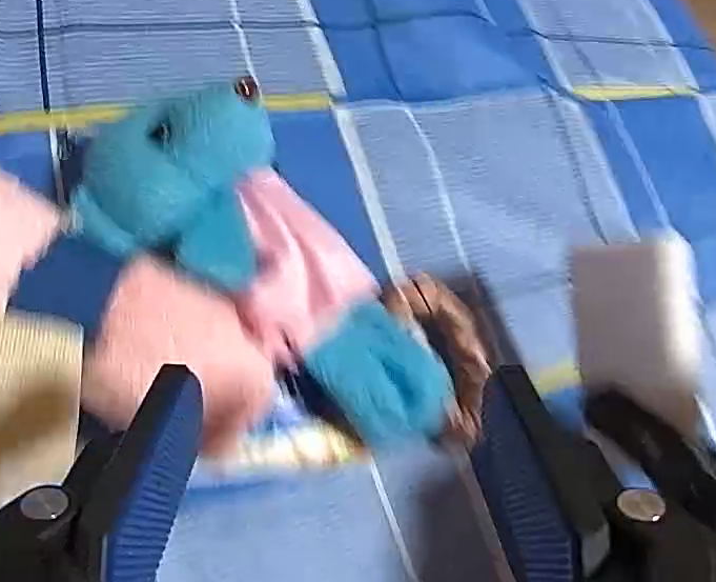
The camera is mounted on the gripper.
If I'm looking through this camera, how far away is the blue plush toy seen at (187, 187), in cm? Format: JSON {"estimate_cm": 19.1}
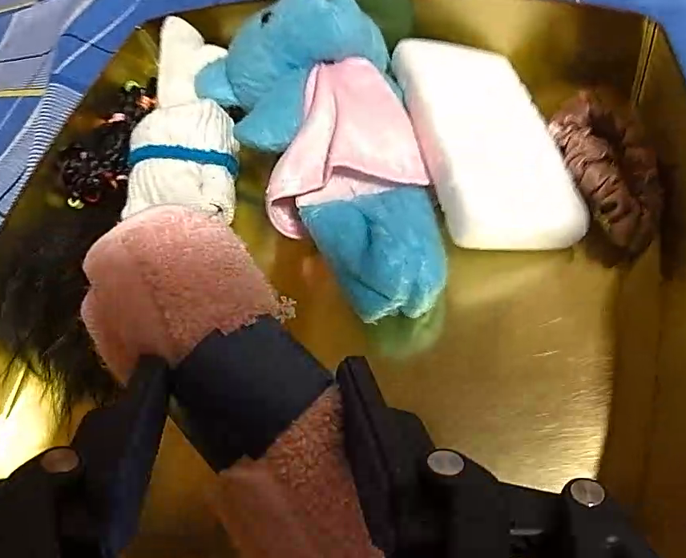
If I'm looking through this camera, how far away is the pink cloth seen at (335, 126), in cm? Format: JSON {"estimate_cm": 16.3}
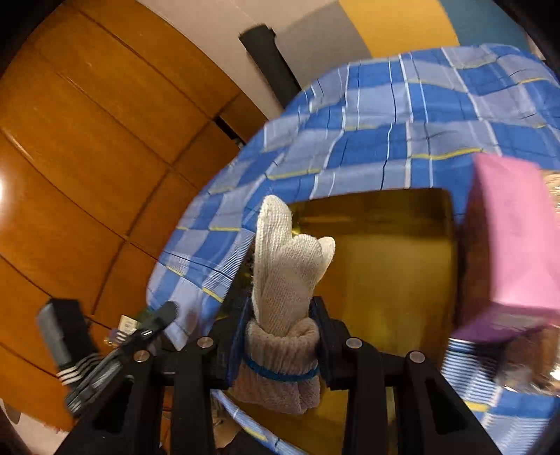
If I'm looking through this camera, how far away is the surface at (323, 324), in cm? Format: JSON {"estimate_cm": 8.8}
